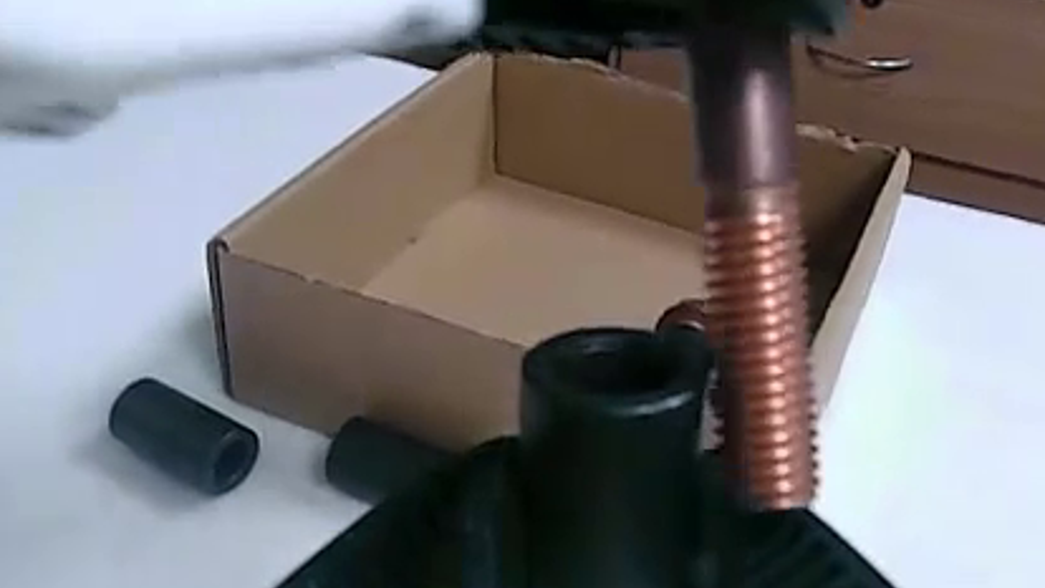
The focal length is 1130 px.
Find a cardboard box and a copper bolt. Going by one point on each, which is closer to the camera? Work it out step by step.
Cardboard box: pixel (518, 205), depth ~ 43.0 cm
Copper bolt: pixel (738, 66), depth ~ 11.0 cm
Depths: 11.0 < 43.0
Closer: copper bolt
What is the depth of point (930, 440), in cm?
34.0
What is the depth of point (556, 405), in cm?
11.9
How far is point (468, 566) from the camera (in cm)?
11.5
